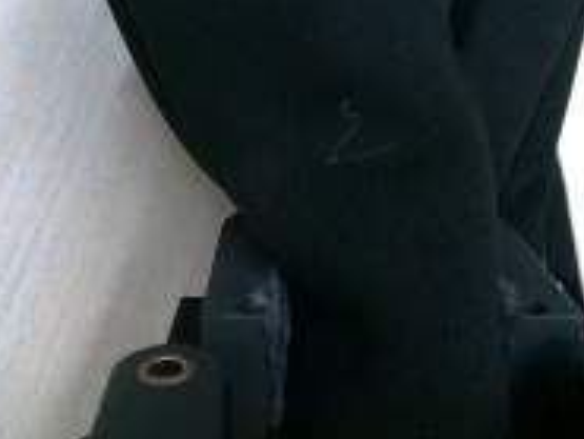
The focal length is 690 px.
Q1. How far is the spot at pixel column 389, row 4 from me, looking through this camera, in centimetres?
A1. 7.8

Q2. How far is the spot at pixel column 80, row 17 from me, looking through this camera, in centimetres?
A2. 13.0

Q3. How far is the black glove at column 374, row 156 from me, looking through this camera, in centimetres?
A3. 7.9

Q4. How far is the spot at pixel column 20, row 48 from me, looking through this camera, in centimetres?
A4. 12.7

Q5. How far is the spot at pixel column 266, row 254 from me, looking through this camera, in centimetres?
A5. 8.7

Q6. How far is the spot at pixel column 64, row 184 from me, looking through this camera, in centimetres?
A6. 12.1

